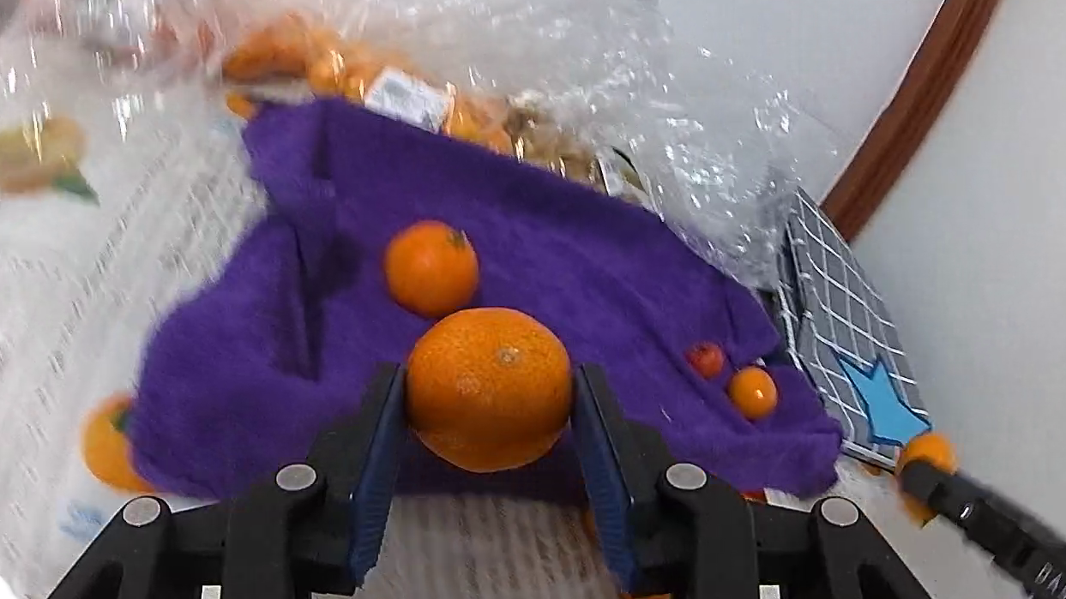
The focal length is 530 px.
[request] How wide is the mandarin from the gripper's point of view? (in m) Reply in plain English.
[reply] About 0.036 m.
